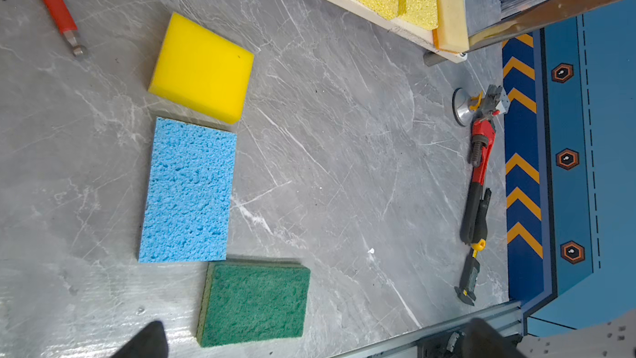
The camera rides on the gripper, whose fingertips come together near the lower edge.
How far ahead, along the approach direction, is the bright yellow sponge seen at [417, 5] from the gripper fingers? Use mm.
406
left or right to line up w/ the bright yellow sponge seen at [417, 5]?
right
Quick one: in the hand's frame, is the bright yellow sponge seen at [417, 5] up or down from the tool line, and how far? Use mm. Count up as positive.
80
